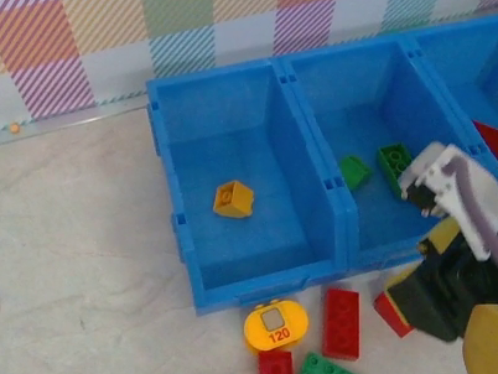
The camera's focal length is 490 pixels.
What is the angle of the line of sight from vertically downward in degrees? 29°
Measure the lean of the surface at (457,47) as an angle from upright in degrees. 3°
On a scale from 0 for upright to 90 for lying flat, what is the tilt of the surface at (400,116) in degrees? 1°
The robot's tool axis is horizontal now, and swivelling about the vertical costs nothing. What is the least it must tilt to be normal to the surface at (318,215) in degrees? 1°
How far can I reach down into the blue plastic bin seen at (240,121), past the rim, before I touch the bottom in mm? 111mm
